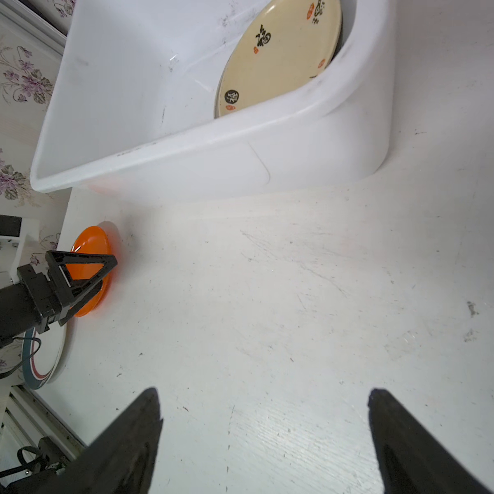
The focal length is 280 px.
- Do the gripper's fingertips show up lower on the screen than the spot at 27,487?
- no
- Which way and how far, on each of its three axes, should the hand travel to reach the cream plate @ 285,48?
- 2.5 cm to the right, 13.0 cm up, 28.2 cm forward
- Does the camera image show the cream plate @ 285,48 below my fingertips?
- no
